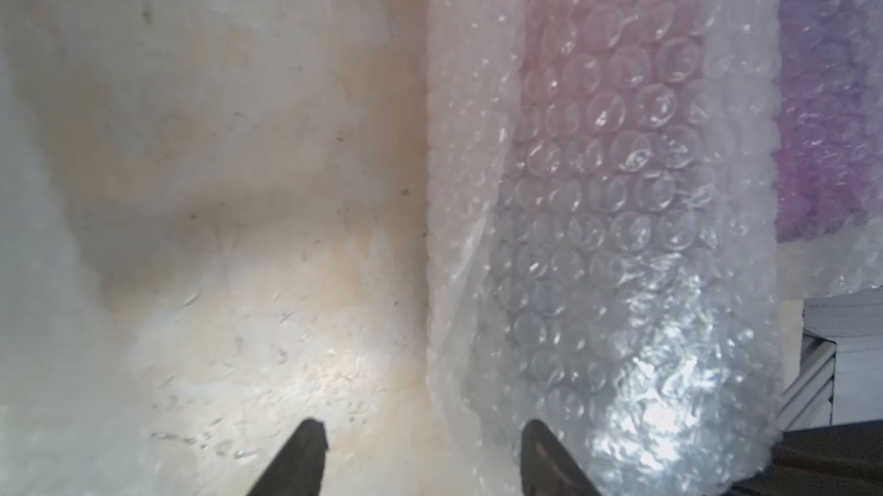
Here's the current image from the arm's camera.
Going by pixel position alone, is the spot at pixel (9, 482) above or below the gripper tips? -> below
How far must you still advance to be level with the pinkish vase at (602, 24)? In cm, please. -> about 4.0 cm
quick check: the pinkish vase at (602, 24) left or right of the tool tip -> right
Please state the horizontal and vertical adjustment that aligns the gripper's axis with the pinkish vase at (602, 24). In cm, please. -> 4.9 cm to the right; 8.0 cm up
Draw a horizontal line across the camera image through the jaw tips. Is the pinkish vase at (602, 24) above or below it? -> above
